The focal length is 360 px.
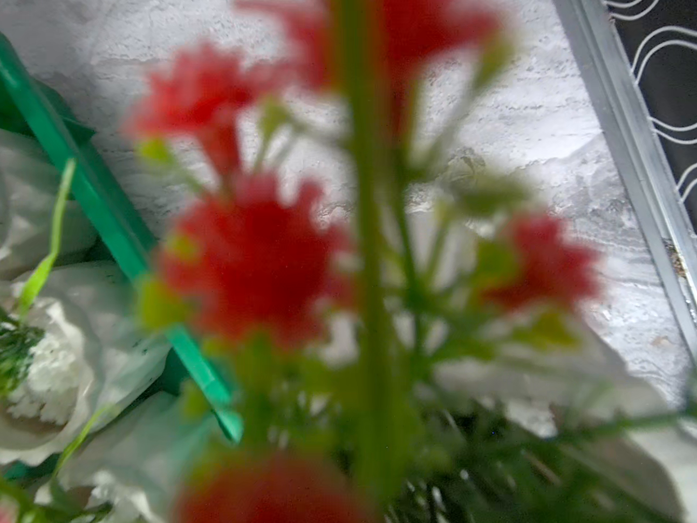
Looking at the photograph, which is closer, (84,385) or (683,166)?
(84,385)

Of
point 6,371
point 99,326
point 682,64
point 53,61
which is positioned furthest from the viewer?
point 682,64

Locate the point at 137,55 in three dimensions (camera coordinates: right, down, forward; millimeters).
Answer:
(-142, -129, 219)

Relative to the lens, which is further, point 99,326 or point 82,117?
point 82,117

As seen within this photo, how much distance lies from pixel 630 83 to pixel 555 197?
0.262 feet

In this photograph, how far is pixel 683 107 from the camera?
247 mm

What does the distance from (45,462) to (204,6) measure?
0.871 ft

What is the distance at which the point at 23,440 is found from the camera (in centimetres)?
16.0

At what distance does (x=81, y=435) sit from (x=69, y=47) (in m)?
0.23

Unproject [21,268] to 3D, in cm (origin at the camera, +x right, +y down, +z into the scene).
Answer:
(-17.0, 0.4, 16.4)

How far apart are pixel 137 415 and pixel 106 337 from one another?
0.06m

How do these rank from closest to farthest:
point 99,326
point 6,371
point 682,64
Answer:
1. point 6,371
2. point 99,326
3. point 682,64

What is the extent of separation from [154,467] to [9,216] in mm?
136

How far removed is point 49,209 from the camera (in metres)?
0.17

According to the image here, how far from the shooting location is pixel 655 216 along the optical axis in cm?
24.4

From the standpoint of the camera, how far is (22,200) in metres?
0.16

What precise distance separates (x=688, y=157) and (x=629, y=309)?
0.09m

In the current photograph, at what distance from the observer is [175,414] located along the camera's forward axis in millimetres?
211

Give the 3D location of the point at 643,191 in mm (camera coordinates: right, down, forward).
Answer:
(169, -39, 242)

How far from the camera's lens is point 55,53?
21.5cm

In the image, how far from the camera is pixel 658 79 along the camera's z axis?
25.2 cm

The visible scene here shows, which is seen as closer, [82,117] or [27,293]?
[27,293]

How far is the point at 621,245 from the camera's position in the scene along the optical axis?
0.24 metres
